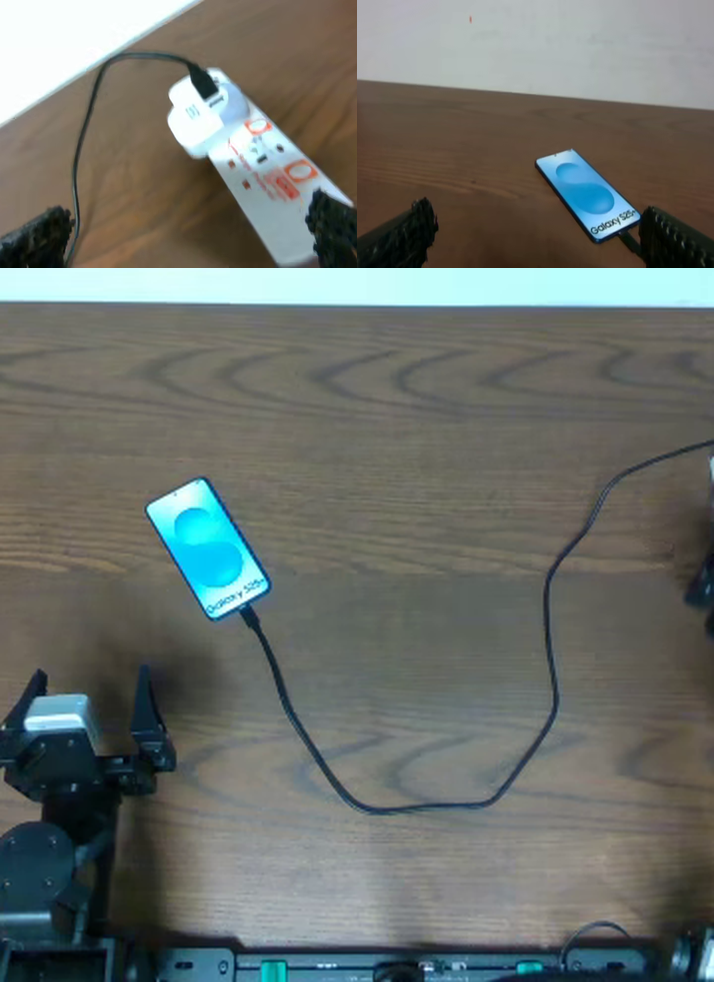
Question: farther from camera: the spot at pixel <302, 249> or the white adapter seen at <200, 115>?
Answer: The white adapter seen at <200, 115> lies farther out.

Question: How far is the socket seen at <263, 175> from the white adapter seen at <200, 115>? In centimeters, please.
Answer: ~7.0 cm

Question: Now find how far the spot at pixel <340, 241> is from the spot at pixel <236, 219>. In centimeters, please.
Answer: Just about 14.1 cm.

